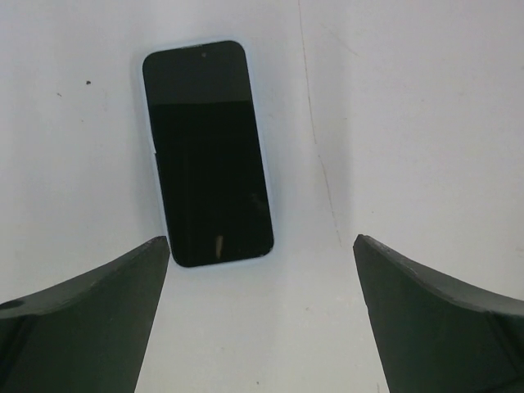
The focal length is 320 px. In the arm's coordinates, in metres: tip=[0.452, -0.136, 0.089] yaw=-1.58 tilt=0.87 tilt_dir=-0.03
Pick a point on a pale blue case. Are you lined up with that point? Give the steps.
Pale blue case: pixel (209, 151)
Where the gripper would land if lowered vertically: (259, 224)
Gap right in the image ≈ -0.033 m
Gap up in the image ≈ 0.048 m
Image right, in the arm's axes = (cos(yaw), sin(yaw)) = (cos(-1.58), sin(-1.58)) = (-0.009, -1.000)
Image up, in the arm's axes = (-sin(yaw), cos(yaw)) = (1.000, -0.009)
Move = gap right · image right + gap up · image up = -0.033 · (-0.009, -1.000) + 0.048 · (1.000, -0.009) = (0.048, 0.033) m
Target = tip + move = (0.452, -0.136) + (0.048, 0.033) = (0.500, -0.103) m
Length of the move = √(0.048² + 0.033²) = 0.058 m
Lined up (within 0.02 m)? 0.058 ≥ 0.02, so no
